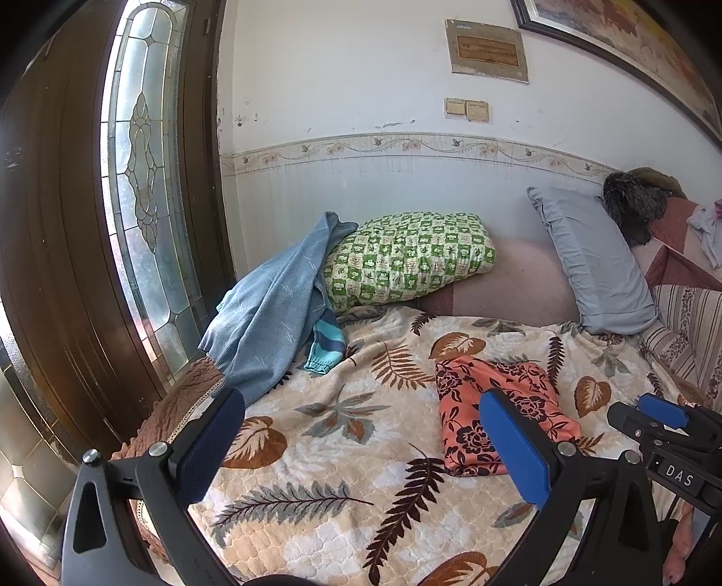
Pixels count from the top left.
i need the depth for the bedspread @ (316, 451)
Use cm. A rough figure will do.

40 cm

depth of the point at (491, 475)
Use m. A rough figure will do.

0.33 m

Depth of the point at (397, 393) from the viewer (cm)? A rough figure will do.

53 cm

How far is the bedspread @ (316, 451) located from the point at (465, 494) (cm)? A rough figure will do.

24 cm

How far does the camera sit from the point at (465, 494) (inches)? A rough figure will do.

13 in

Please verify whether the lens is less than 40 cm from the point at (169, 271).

No

